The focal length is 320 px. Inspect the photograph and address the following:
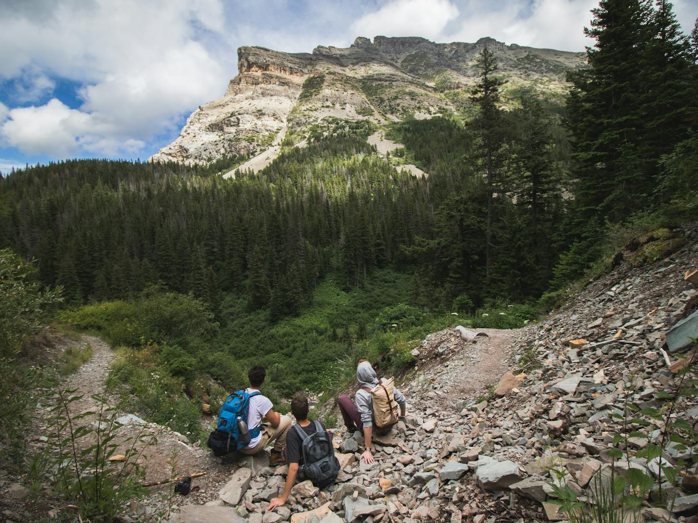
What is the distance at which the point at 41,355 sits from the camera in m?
12.3

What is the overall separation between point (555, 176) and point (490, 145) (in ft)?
13.6

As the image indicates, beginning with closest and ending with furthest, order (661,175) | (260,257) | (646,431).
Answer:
(646,431)
(661,175)
(260,257)

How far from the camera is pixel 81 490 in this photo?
277 cm

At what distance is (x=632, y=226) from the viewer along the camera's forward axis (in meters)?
10.8

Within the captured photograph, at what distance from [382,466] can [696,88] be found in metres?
20.5

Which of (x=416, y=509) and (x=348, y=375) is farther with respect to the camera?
(x=348, y=375)

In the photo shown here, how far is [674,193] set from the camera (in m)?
10.1

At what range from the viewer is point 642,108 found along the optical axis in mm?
14217

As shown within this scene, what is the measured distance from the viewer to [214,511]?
4.11 m

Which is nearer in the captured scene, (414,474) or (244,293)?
(414,474)

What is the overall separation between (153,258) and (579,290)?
6696 centimetres

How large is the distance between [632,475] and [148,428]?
760 centimetres

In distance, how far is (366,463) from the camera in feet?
16.4

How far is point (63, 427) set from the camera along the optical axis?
292 cm

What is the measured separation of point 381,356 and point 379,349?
268 millimetres

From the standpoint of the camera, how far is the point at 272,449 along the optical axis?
5316 mm

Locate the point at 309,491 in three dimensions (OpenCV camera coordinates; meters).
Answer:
(-0.53, 3.13, 4.40)

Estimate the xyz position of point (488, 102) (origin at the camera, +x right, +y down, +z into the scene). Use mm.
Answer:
(7459, -8515, 17453)

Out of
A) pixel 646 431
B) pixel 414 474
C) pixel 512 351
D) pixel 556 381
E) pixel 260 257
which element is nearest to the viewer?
pixel 646 431

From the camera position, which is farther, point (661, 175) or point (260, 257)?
point (260, 257)

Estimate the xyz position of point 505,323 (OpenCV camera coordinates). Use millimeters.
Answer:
(6072, 2399, 12590)

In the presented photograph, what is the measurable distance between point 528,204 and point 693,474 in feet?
64.9
